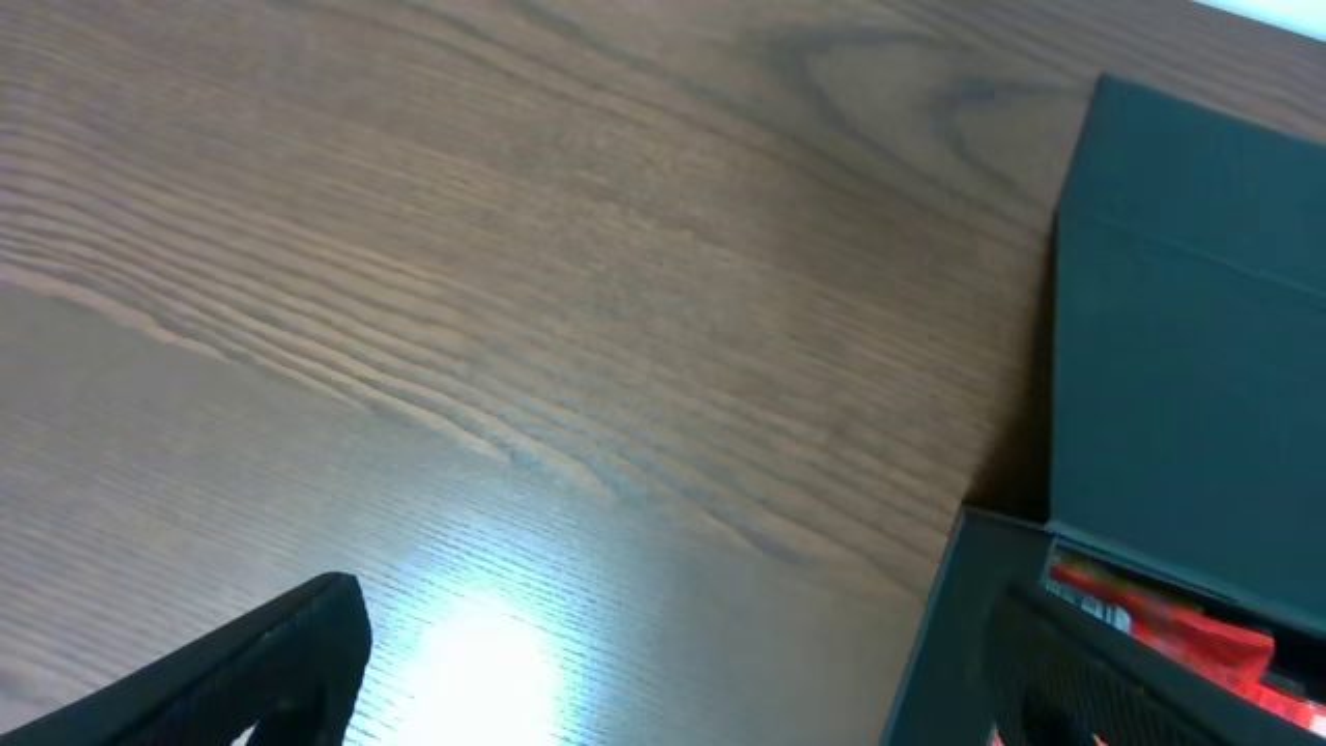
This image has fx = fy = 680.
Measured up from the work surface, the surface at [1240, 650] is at 5.9cm.
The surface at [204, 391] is 0.0cm above the work surface.
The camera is 34.9cm above the work surface.
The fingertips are 25.2cm off the work surface.
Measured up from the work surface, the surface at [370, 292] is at 0.0cm.
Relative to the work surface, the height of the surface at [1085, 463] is 6.7cm.
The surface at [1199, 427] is 4.5cm above the work surface.
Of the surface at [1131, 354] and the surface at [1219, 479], the surface at [1131, 354] is lower.
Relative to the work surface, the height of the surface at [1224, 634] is 5.7cm.
